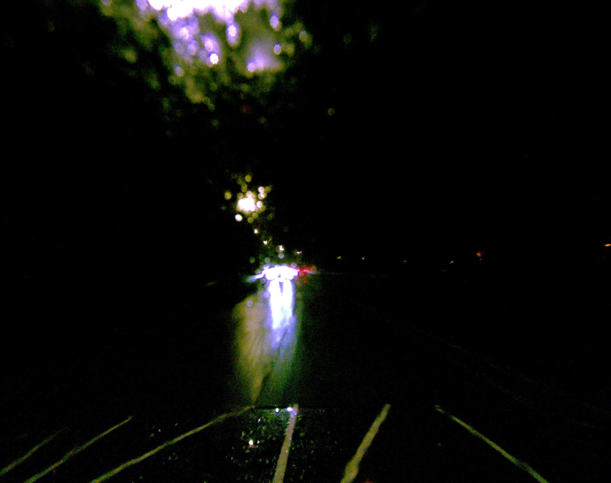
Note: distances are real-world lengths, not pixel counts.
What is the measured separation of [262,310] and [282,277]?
2212 cm

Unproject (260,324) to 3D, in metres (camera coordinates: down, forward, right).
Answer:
(2.40, 7.70, -1.31)

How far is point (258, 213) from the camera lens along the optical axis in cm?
3647

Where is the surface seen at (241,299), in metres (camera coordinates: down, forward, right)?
(2.74, 12.73, -3.05)

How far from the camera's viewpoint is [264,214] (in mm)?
37200

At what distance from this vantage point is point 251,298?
46.0 ft

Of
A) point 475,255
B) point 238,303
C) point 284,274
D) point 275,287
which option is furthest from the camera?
point 284,274

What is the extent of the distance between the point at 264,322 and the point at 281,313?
144cm

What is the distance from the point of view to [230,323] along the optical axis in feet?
26.4

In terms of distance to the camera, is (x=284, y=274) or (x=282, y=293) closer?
(x=282, y=293)

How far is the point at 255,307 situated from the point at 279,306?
3.21 feet

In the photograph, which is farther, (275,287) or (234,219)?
(275,287)

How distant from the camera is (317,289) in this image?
1859 centimetres

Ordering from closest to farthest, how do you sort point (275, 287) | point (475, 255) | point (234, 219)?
point (234, 219) → point (275, 287) → point (475, 255)

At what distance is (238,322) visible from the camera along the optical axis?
27.0 ft

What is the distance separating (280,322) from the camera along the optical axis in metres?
7.98

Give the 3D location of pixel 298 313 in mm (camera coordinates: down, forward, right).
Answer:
(2500, 9436, -249)

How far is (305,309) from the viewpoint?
32.9 ft

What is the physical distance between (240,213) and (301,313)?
6602 mm

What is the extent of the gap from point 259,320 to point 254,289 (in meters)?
9.57

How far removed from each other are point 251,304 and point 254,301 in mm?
1148

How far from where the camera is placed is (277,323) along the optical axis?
788cm

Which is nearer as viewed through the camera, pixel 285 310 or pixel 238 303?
pixel 285 310
